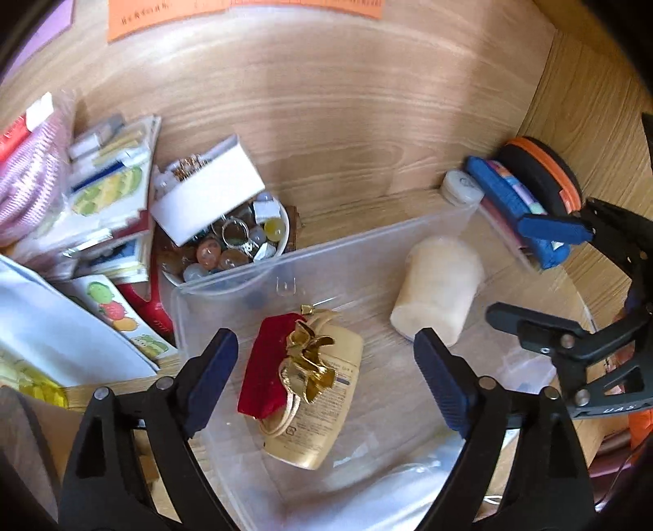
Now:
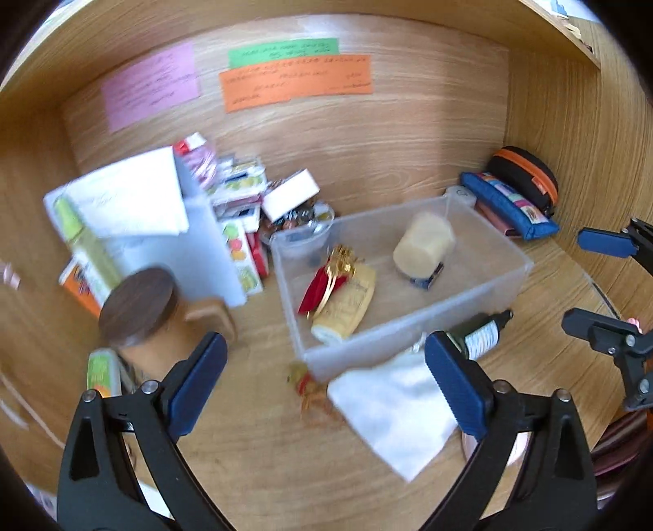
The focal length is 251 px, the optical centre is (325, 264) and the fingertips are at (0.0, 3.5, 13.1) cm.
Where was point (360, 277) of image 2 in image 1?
[335, 359]
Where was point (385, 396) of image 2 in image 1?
out of view
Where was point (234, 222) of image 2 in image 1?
[100, 279]
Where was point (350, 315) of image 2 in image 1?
[325, 433]
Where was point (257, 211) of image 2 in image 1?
[142, 244]
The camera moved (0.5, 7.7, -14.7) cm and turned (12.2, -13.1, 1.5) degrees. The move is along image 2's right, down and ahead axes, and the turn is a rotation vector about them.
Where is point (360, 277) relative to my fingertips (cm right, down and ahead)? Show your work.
Match in image 1: (335, 359)
Lens distortion: small
With the camera's turn undone = (335, 359) rotated by (-12.2, 13.1, -1.5) degrees = (403, 431)
Shift in y = 431 − 277 = 154 px
Pixels from centre = 431 − 264 = 167 px
Depth = (focal length × move down − pixels from centre × move ahead) / shift = (251 × 7.7 − 167 × (-14.7)) / 154 = (1932.7 − (-2454.9)) / 154 = 4387.6 / 154 = 28.5 cm
Right of the camera = (x − centre x) × depth / focal length = (360 − 325) × 28.5 / 251 = 4.0 cm
Down from the camera = (y − centre y) × depth / focal length = (277 − 264) × 28.5 / 251 = 1.5 cm
Offset = (right, down, depth) − fingertips = (4.0, 1.5, 28.5) − (0.0, 3.5, 13.1) = (4.0, -2.0, 15.4) cm
Would the fingertips close on that exact spot? no
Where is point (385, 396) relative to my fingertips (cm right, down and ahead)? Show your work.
Match in image 1: out of view, so can't triangulate
Estimated depth ≈ 16.8 cm
Right of the camera ≈ 4.5 cm
Down from the camera ≈ 10.0 cm
Offset = (right, down, depth) − fingertips = (4.5, 10.0, 16.8) − (0.0, 3.5, 13.1) = (4.5, 6.5, 3.7) cm
Would the fingertips close on that exact spot? no
